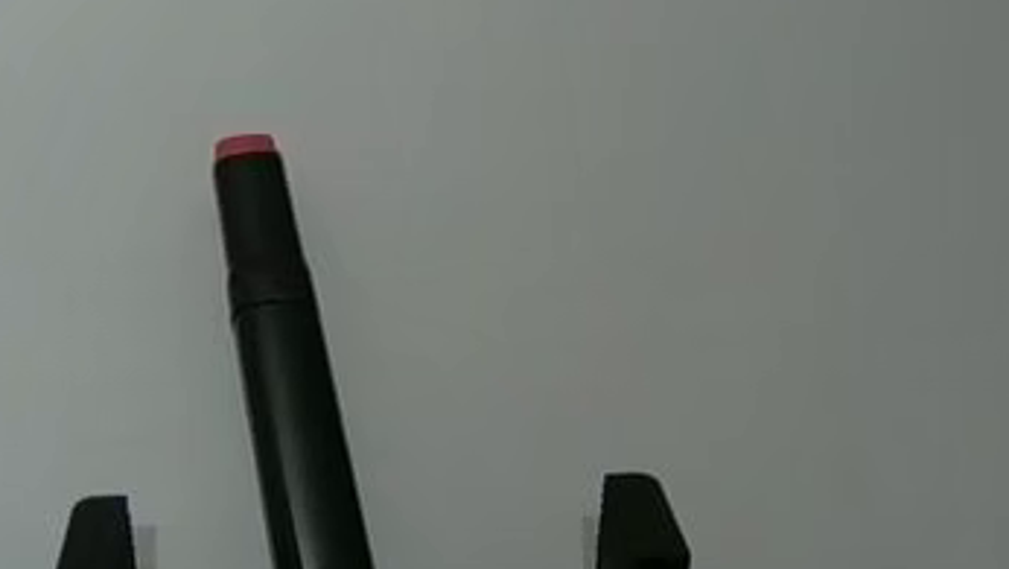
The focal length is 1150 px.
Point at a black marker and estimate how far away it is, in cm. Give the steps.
Pixel: (295, 421)
Endpoints: (257, 463), (346, 444)
Size in pixels = sqrt((346 - 257)^2 + (463 - 444)^2) = 91 px
Actual size ≈ 1.5 cm
Depth = focal length * actual size / size in pixels = 1150 * 1.5 / 91 = 19.0 cm
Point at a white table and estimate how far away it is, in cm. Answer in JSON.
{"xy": [817, 13], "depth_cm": 28.9}
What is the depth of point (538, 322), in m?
0.23
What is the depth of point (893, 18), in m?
0.29
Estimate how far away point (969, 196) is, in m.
0.26
